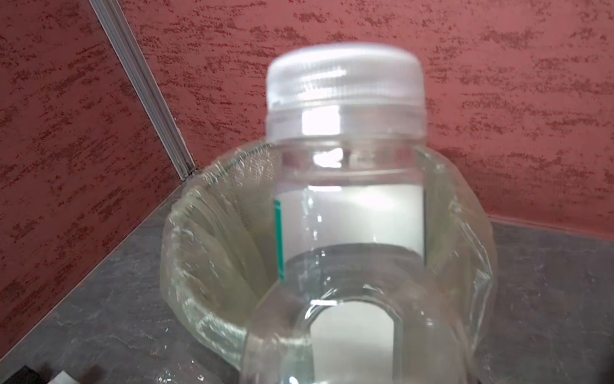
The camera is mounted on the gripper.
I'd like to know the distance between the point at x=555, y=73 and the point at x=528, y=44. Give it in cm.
5.9
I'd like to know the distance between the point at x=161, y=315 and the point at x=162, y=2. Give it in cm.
53.4
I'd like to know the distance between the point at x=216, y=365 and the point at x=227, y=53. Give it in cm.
52.4
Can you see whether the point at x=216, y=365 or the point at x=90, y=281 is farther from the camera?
point at x=90, y=281
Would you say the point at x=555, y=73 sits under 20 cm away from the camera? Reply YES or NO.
NO
